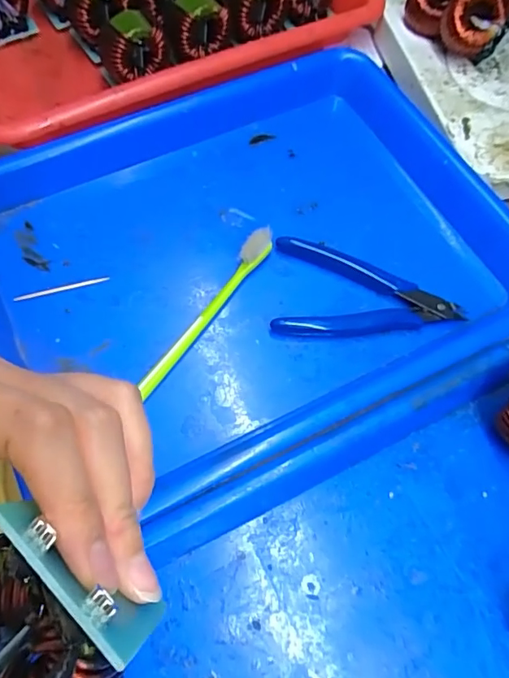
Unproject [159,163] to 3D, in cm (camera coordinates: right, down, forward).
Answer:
(-7.3, -12.7, 36.3)

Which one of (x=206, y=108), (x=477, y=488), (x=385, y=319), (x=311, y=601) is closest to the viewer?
(x=311, y=601)

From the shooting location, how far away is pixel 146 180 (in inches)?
14.10

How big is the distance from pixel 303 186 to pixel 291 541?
246 mm

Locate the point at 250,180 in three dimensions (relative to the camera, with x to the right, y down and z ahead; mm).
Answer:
(-6, -113, 364)

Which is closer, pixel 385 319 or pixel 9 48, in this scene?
pixel 385 319

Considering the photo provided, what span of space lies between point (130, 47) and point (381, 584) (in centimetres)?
38.1

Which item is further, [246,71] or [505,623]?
[246,71]

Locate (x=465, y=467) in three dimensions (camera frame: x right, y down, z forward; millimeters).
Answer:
(115, 73, 284)

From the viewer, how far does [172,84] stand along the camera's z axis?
1.172ft

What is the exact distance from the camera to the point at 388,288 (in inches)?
12.94

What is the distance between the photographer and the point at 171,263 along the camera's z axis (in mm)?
326

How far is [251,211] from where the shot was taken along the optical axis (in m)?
0.350

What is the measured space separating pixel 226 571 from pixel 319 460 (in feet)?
0.241

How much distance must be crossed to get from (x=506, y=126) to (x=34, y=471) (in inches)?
15.42

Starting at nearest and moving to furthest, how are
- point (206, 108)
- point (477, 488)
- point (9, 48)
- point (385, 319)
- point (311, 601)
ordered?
point (311, 601), point (477, 488), point (385, 319), point (206, 108), point (9, 48)

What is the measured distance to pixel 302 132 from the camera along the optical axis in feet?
1.279

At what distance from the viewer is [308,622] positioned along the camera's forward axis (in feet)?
0.789

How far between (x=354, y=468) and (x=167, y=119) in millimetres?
266

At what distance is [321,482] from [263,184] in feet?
0.698

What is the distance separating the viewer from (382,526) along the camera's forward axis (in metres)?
0.265

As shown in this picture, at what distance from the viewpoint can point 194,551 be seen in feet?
0.809
